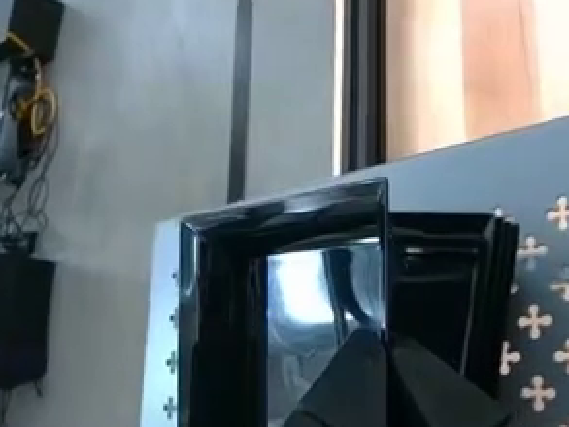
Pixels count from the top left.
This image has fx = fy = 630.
nearer to lens (the surface at 113,266 / the surface at 14,162) ... the surface at 113,266
the surface at 232,47/the surface at 472,156 closer to camera ... the surface at 472,156
distance from camera to the surface at 53,204 ... 2.67 m
the surface at 53,204 to the surface at 14,162 dist ... 0.37 m
the surface at 94,22 range from camera ... 2.76 m
camera range to the surface at 35,63 ... 2.96 m
